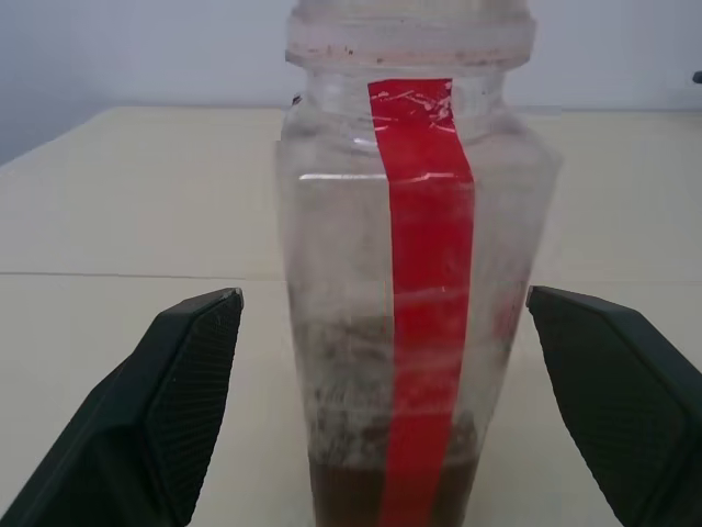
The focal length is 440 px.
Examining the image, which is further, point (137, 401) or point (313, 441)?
point (313, 441)

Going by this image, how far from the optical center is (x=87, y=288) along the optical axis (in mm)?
240

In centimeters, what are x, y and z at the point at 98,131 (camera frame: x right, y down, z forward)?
(-27.8, -14.8, 47.1)

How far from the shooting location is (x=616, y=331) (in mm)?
71

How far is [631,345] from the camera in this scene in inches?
2.68

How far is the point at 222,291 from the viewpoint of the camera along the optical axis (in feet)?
0.32

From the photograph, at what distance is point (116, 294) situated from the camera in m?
0.24

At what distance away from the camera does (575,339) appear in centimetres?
8.2

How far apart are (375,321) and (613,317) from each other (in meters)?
0.04

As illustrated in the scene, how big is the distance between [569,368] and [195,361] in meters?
0.07

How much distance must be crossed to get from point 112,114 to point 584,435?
59.8cm

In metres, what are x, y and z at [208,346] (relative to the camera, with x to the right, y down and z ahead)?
(-0.026, 0.015, 0.079)

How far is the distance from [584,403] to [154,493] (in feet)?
0.24

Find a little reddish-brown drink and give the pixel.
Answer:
(339,501)

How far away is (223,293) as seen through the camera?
94 mm

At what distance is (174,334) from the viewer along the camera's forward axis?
0.232ft
